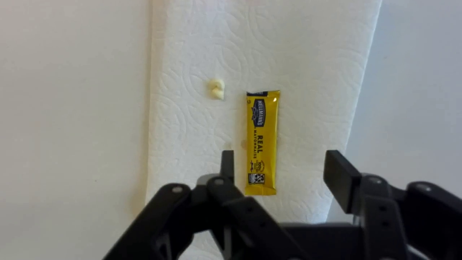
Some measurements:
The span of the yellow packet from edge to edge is 3 cm.
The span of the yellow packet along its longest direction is 10 cm.
